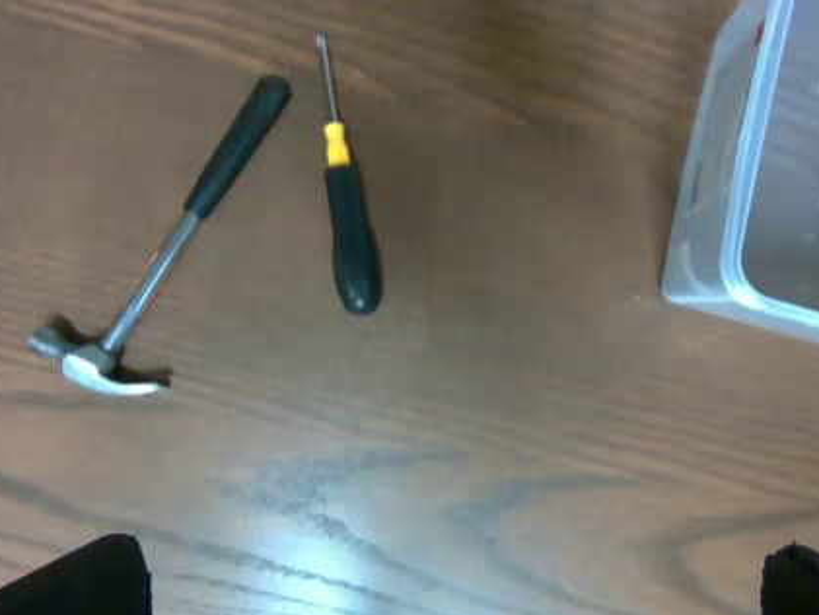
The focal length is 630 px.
Say the depth of the hammer. That's 31.1 cm.
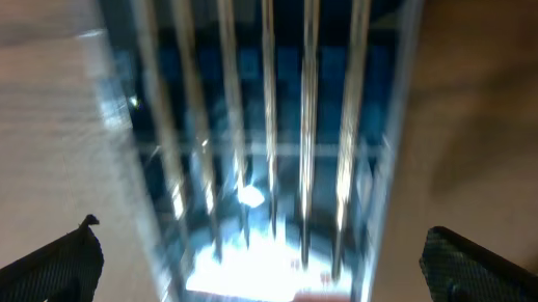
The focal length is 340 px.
Say the depth of the shiny metal shaft at pixel (359, 29). That's 7.9 cm.
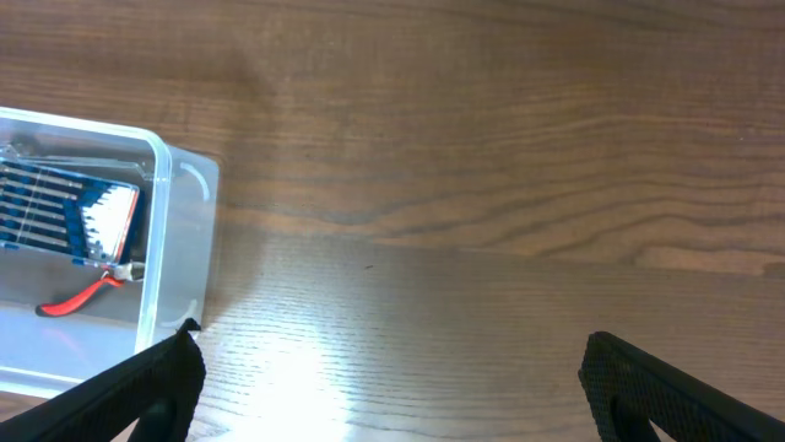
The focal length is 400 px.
Say the depth of the container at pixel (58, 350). That's 36.6 cm.
